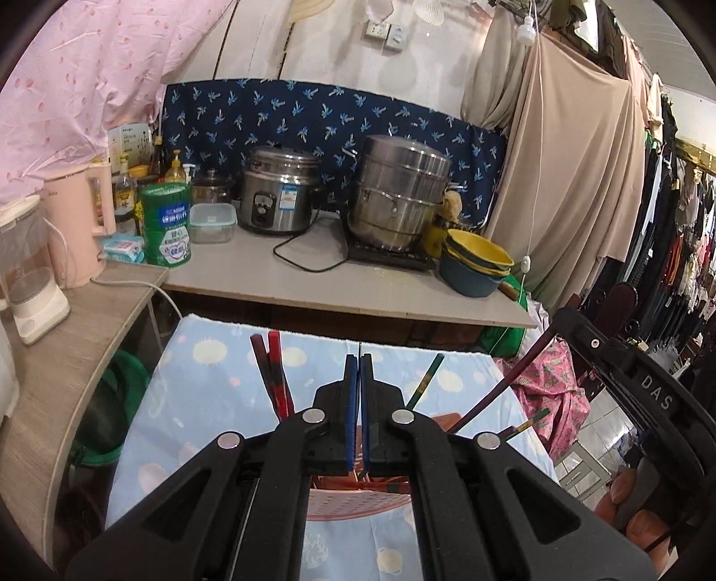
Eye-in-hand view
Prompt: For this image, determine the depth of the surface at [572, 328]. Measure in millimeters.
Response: ~133 mm.

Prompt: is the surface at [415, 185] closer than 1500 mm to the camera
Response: Yes.

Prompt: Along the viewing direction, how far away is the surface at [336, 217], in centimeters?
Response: ~111.7 cm.

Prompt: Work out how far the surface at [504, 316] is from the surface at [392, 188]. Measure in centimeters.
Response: ~49.8 cm.

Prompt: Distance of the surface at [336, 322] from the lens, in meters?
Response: ~0.696 m.

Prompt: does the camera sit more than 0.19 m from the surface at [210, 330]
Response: Yes.

